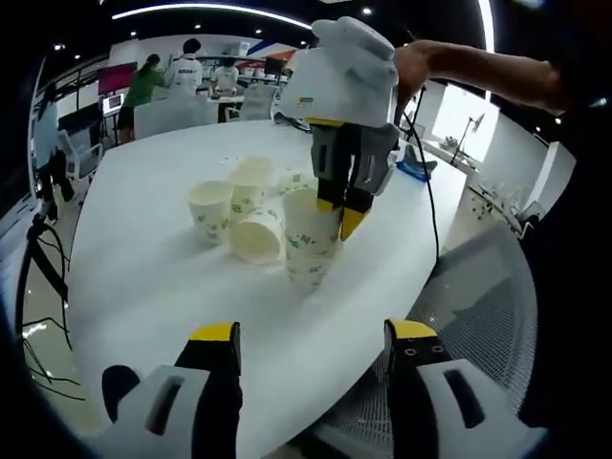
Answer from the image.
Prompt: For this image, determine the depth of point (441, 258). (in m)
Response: Estimated at 0.390 metres.

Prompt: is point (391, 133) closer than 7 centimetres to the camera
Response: No.

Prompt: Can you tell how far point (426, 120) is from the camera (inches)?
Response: Maybe 160.3 inches.

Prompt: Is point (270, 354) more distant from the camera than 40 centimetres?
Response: No.

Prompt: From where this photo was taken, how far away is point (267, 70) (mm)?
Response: Somewhere near 3207 millimetres.

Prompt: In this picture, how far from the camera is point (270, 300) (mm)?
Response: Roughly 249 millimetres.

